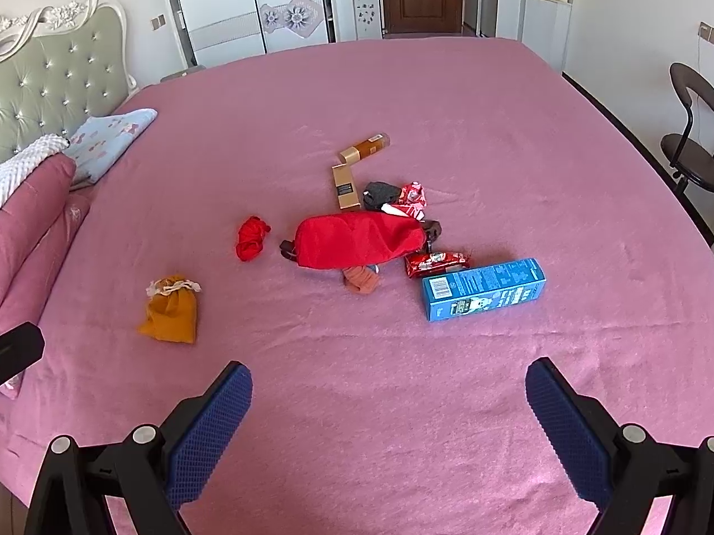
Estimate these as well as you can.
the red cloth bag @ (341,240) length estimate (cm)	19.3
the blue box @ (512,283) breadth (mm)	59
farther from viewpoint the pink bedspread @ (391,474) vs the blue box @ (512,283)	blue box
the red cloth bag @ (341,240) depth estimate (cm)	50.2
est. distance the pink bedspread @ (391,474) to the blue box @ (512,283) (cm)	29.3
